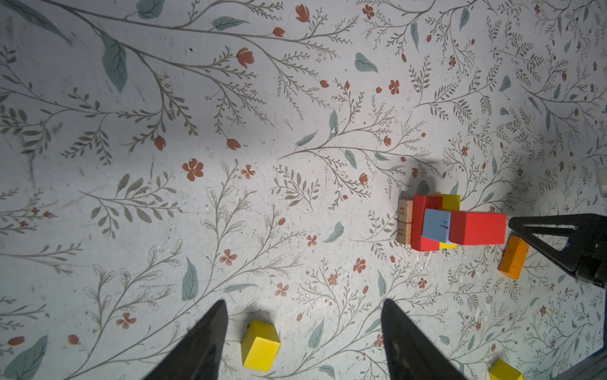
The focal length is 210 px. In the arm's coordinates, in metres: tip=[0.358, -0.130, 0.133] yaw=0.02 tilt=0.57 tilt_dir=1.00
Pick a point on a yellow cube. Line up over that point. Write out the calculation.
Yellow cube: at (260, 345)
Going straight down, the gripper lands at: (260, 246)
Error right in the image ≈ -0.003 m
Error up in the image ≈ -0.074 m
Image right, in the arm's axes = (cos(yaw), sin(yaw)) = (cos(0.02), sin(0.02)) = (1.000, 0.020)
Image up, in the arm's axes = (-sin(yaw), cos(yaw)) = (-0.020, 1.000)
Move = error right · image right + error up · image up = -0.003 · (1.000, 0.020) + (-0.074) · (-0.020, 1.000) = (-0.002, -0.074) m
Goal = tip + move = (0.358, -0.130) + (-0.002, -0.074) = (0.356, -0.204) m
Length of the move = √((-0.002)² + (-0.074)²) = 0.074 m
Lined up before moving (within 0.02 m)? 0.074 ≥ 0.02, so no
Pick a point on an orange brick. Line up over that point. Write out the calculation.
Orange brick: at (513, 260)
Going straight down, the gripper lands at: (260, 246)
Error right in the image ≈ 0.385 m
Error up in the image ≈ -0.053 m
Image right, in the arm's axes = (cos(yaw), sin(yaw)) = (cos(0.02), sin(0.02)) = (1.000, 0.020)
Image up, in the arm's axes = (-sin(yaw), cos(yaw)) = (-0.020, 1.000)
Move = error right · image right + error up · image up = 0.385 · (1.000, 0.020) + (-0.053) · (-0.020, 1.000) = (0.386, -0.045) m
Goal = tip + move = (0.358, -0.130) + (0.386, -0.045) = (0.744, -0.175) m
Length of the move = √(0.386² + (-0.045)²) = 0.389 m
Lined up before moving (within 0.02 m)? 0.389 ≥ 0.02, so no
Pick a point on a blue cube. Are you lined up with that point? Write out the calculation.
Blue cube: at (437, 218)
Going straight down, the gripper lands at: (260, 246)
Error right in the image ≈ 0.177 m
Error up in the image ≈ 0.022 m
Image right, in the arm's axes = (cos(yaw), sin(yaw)) = (cos(0.02), sin(0.02)) = (1.000, 0.020)
Image up, in the arm's axes = (-sin(yaw), cos(yaw)) = (-0.020, 1.000)
Move = error right · image right + error up · image up = 0.177 · (1.000, 0.020) + 0.022 · (-0.020, 1.000) = (0.177, 0.026) m
Goal = tip + move = (0.358, -0.130) + (0.177, 0.026) = (0.535, -0.104) m
Length of the move = √(0.177² + 0.026²) = 0.179 m
Lined up (within 0.02 m)? 0.179 ≥ 0.02, so no
